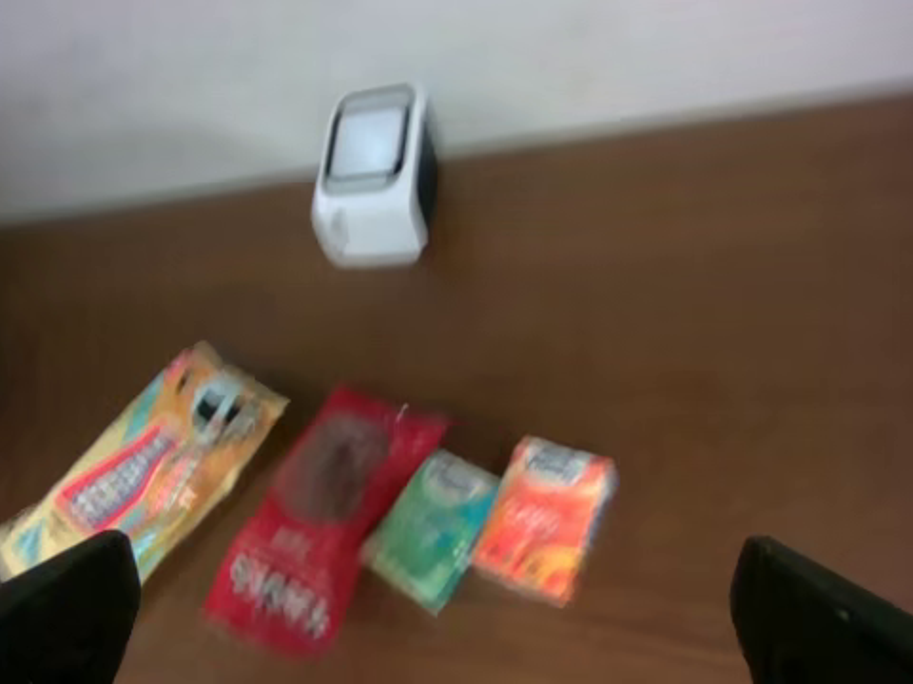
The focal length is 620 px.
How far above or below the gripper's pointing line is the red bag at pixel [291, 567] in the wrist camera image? The red bag at pixel [291, 567] is 7.5 inches down.
